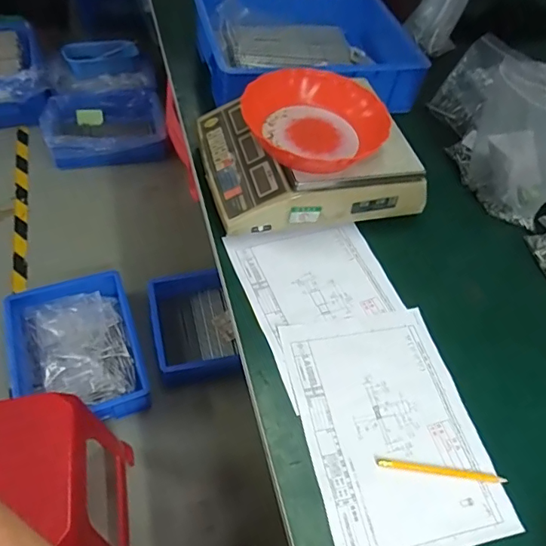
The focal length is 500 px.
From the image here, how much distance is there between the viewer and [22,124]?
171.4 centimetres

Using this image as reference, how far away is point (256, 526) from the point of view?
3.591ft

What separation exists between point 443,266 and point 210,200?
1.294ft

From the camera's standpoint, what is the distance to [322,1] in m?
1.029

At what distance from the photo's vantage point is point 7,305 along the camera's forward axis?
1301 mm

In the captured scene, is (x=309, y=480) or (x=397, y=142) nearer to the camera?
(x=309, y=480)

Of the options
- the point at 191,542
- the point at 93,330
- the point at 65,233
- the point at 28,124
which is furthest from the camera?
the point at 28,124

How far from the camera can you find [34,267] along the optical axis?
1489 mm

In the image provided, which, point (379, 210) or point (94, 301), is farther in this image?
point (94, 301)

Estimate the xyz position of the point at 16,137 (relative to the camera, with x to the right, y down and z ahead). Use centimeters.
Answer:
(-87.3, -46.1, 171.5)

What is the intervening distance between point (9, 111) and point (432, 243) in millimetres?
1499

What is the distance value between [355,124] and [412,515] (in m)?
0.528

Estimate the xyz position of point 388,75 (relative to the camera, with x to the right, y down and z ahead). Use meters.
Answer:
(0.209, -0.359, 0.899)

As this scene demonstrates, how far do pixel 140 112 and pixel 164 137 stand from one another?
215mm

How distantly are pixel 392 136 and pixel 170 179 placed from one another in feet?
3.283

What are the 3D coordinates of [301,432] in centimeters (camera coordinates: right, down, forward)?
(3.3, 18.6, 58.4)

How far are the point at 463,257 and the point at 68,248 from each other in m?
1.166

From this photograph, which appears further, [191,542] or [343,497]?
[191,542]

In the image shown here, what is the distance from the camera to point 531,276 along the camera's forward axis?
0.768m

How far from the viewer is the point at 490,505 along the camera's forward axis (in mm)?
550

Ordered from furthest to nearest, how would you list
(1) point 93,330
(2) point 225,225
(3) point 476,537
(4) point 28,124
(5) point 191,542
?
(4) point 28,124 > (1) point 93,330 > (5) point 191,542 > (2) point 225,225 > (3) point 476,537

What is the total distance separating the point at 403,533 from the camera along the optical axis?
52.7 cm

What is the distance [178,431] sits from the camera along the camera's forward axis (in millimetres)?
1236
